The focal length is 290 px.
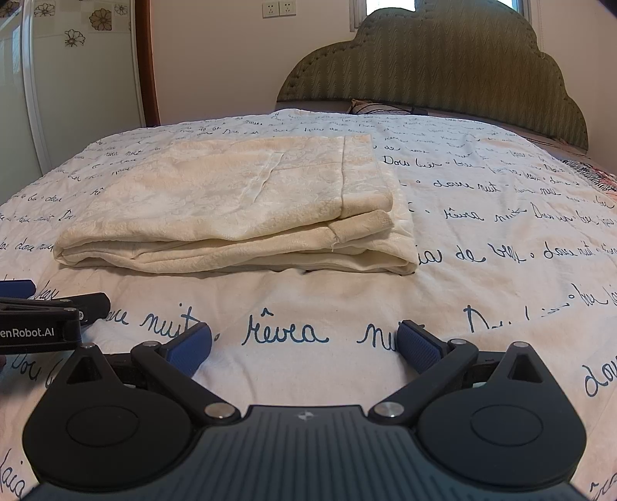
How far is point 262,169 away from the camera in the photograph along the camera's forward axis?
261 mm

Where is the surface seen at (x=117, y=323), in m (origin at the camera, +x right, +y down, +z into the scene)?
(-0.114, 0.039, 0.144)

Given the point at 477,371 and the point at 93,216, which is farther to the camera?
the point at 93,216

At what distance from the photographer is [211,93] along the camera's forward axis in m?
1.33

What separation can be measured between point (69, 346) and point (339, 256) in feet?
0.53

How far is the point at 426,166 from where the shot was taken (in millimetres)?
337

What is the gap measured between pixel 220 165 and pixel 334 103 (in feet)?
4.22

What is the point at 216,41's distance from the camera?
3.760 ft

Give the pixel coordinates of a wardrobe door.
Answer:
(77, 77)

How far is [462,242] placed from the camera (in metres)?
0.20

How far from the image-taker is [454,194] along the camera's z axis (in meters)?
0.27

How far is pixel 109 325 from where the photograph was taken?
0.14 meters

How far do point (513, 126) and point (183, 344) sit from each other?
6.198 ft

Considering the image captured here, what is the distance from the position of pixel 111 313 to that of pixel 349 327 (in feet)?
0.48

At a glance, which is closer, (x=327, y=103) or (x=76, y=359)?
(x=76, y=359)

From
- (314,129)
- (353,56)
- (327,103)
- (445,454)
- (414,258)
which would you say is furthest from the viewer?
(327,103)

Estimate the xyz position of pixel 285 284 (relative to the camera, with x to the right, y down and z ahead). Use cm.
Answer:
(-1.2, 1.5, 16.8)

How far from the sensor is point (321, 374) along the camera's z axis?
122 millimetres
